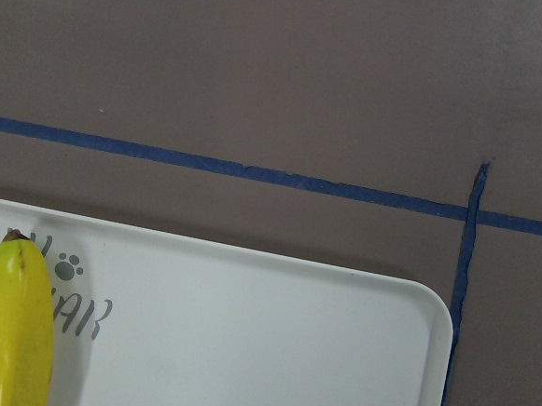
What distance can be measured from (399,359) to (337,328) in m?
0.049

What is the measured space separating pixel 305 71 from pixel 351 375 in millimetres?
218

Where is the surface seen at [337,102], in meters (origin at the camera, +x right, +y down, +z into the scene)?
(0.048, -0.072, 0.312)

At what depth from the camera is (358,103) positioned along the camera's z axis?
0.312 meters

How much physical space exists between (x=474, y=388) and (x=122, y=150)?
0.301m

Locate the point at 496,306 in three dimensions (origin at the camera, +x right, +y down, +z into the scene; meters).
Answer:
(0.160, 0.074, 0.307)

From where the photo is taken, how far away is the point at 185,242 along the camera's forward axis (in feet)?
0.998

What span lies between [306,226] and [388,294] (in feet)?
0.243

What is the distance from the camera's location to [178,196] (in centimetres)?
31.0

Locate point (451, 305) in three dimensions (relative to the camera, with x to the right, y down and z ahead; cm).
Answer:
(12.8, 7.3, 30.7)

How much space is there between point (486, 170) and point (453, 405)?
0.167 meters

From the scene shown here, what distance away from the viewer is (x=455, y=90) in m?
0.312

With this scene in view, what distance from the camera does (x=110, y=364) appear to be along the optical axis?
30.3 cm

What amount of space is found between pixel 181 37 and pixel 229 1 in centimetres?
4.4

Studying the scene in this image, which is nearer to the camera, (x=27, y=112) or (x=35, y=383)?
(x=35, y=383)

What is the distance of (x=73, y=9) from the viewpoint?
0.314 m

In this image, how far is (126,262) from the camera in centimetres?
30.6

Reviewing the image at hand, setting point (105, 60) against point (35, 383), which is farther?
point (105, 60)

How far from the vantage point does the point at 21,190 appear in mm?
310

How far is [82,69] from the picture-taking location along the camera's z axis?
0.313 meters

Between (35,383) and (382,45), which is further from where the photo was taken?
(382,45)
